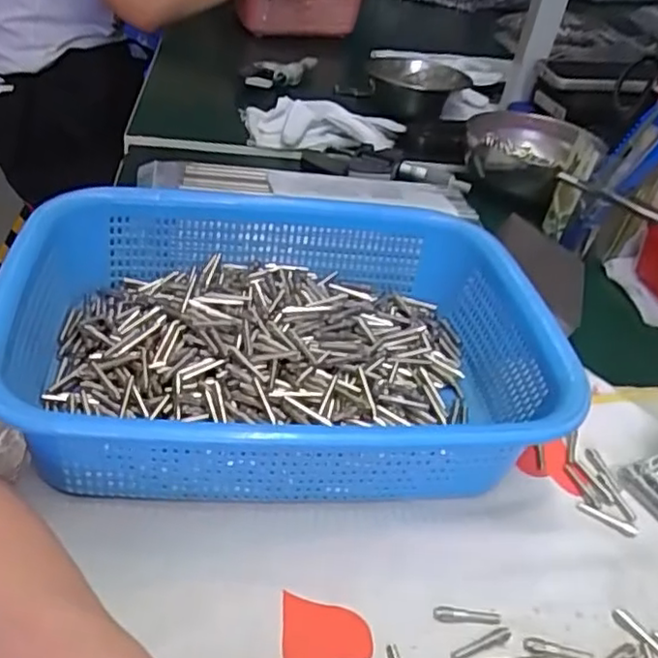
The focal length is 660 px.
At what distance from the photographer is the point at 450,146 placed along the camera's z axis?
0.686 metres

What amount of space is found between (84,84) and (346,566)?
3.005 ft

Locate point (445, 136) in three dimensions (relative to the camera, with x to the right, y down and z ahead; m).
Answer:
(0.122, -0.202, 0.700)

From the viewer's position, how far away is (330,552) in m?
0.309

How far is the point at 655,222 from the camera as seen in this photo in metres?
0.527

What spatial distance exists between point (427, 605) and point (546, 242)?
33.4 centimetres

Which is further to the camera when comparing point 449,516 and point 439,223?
point 439,223

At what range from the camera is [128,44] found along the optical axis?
100.5 centimetres

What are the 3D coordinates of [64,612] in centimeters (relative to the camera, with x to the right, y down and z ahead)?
(-8.8, 9.4, 21.3)

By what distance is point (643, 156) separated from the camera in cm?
50.0

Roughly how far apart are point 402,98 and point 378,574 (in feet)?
1.931

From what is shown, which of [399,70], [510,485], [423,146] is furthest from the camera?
[399,70]

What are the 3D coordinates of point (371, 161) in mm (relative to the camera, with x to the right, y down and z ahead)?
(39, -158, 623)

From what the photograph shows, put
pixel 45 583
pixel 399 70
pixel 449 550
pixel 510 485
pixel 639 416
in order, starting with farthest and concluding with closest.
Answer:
1. pixel 399 70
2. pixel 639 416
3. pixel 510 485
4. pixel 449 550
5. pixel 45 583

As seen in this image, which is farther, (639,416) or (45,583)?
(639,416)

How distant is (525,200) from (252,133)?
0.931 feet

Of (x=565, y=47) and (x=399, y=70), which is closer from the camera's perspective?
(x=399, y=70)

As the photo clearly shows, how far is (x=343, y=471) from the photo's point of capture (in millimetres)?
307

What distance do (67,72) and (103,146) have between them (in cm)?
13.9

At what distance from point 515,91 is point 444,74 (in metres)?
0.096

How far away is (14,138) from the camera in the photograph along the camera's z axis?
1035 mm

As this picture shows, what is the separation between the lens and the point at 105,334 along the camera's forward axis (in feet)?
1.242

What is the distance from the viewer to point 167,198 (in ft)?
1.339
